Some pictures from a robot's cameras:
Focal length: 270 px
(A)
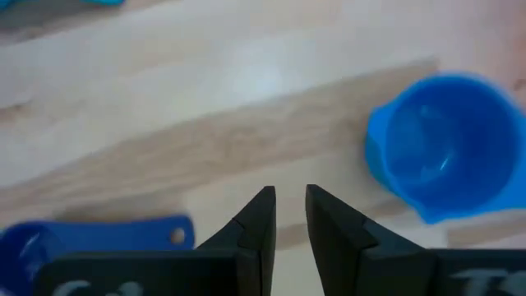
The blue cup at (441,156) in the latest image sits 180 millimetres from the camera.
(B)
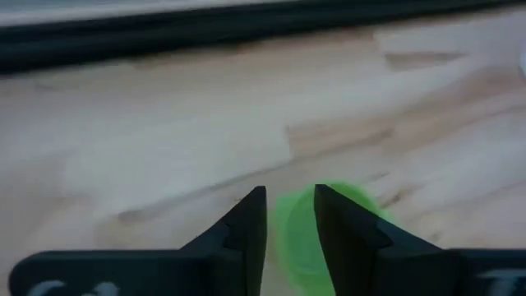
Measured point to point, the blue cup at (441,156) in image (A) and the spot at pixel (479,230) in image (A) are 54 millimetres apart.
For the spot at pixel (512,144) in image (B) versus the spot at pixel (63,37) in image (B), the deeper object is the spot at pixel (512,144) in image (B).
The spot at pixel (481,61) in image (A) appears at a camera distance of 181 millimetres.
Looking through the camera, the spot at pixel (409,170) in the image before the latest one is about 183 millimetres away.
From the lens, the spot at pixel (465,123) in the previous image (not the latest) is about 169 millimetres away.
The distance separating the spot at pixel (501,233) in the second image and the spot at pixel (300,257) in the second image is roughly 171 millimetres.
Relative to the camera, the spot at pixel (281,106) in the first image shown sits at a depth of 199 millimetres.
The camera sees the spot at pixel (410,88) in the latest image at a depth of 229 millimetres.
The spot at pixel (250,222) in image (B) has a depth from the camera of 72 millimetres.
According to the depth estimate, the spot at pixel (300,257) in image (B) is 165 millimetres from the camera.
